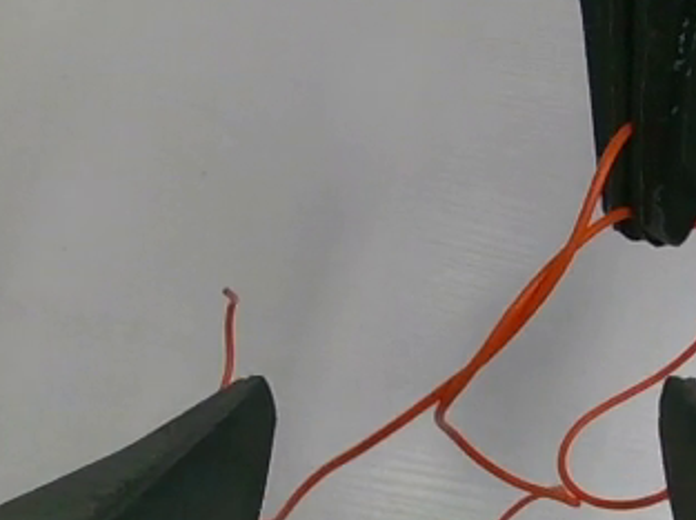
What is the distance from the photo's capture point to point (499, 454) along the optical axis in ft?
1.29

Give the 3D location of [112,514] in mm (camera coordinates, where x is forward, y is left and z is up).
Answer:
(90, 24, -26)

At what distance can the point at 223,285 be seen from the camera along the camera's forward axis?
43.1 centimetres

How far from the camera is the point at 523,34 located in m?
0.47

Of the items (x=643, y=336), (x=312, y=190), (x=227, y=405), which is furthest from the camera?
(x=312, y=190)

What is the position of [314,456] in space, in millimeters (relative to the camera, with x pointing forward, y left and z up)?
(400, 17, -91)

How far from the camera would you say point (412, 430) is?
40.1cm

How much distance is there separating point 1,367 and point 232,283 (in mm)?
112

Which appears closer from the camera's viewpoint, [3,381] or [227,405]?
[227,405]

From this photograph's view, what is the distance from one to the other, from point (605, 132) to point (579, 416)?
0.28 m

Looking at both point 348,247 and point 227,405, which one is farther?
point 348,247

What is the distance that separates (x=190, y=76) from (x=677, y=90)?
1.214ft

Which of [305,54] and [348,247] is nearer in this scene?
[348,247]

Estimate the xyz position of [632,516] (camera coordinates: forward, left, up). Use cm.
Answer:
(38.1, -12.8, -11.9)

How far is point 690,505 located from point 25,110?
42.3 cm

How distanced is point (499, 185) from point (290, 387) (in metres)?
0.14

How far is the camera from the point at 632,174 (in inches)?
5.75

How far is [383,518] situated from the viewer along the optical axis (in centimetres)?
38.8

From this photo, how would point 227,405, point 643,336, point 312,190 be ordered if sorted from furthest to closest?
point 312,190 > point 643,336 > point 227,405

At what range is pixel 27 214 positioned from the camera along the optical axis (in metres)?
0.45

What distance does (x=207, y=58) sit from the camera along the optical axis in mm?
474

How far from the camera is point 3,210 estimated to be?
17.79 inches

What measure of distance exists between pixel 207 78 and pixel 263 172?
0.203 ft
